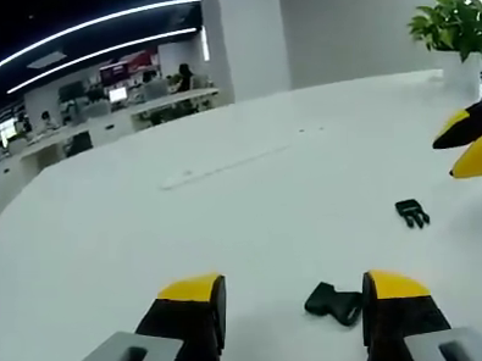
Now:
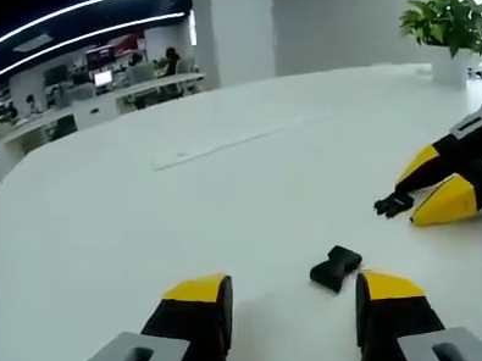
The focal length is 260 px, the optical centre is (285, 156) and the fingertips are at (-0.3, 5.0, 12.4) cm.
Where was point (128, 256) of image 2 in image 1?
[130, 274]
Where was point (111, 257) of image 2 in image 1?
[114, 275]
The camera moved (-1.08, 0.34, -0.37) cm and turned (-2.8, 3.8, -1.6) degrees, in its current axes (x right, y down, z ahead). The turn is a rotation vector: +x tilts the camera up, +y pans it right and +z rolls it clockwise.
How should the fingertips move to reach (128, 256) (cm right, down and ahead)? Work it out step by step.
In image 1: (130, 274)
Lens distortion: too large to triangulate
Depth by eye ≈ 16.0 cm
Right of the camera ≈ -11.9 cm
Down from the camera ≈ 7.6 cm
From the fingertips = (right, down, depth) - fingertips = (-11.9, 7.6, 16.0) - (-0.3, 5.0, 12.4) = (-11.6, 2.6, 3.6) cm
Would the fingertips close on that exact spot? no
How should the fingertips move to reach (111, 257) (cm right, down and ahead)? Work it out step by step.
In image 1: (114, 275)
Lens distortion: too large to triangulate
Depth by eye ≈ 15.7 cm
Right of the camera ≈ -13.5 cm
Down from the camera ≈ 7.9 cm
From the fingertips = (right, down, depth) - fingertips = (-13.5, 7.9, 15.7) - (-0.3, 5.0, 12.4) = (-13.2, 2.9, 3.3) cm
Would the fingertips close on that exact spot? no
